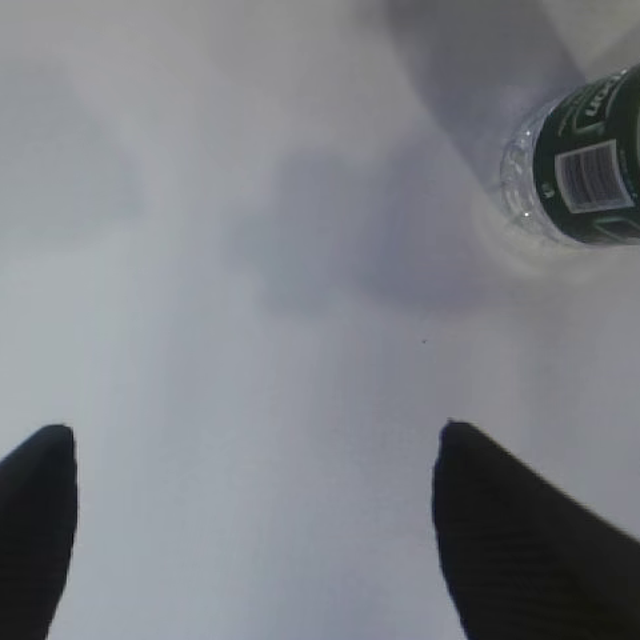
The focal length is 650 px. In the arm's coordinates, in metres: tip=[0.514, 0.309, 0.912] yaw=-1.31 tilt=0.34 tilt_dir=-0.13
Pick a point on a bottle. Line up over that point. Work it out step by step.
Bottle: pixel (586, 163)
Spot straight below the gripper: (203, 362)
Gap right in the image ≈ 0.117 m
Gap up in the image ≈ 0.070 m
Image right, in the arm's axes = (cos(yaw), sin(yaw)) = (cos(-1.31), sin(-1.31)) = (0.258, -0.966)
Image up, in the arm's axes = (-sin(yaw), cos(yaw)) = (0.966, 0.258)
Move = gap right × image right + gap up × image up = 0.117 × (0.258, -0.966) + 0.070 × (0.966, 0.258) = (0.098, -0.095) m
Goal = tip + move = (0.514, 0.309) + (0.098, -0.095) = (0.612, 0.214) m
Distance to move = √(0.098² + (-0.095)²) = 0.136 m
Lined up already (within 0.02 m)? 0.136 ≥ 0.02, so no
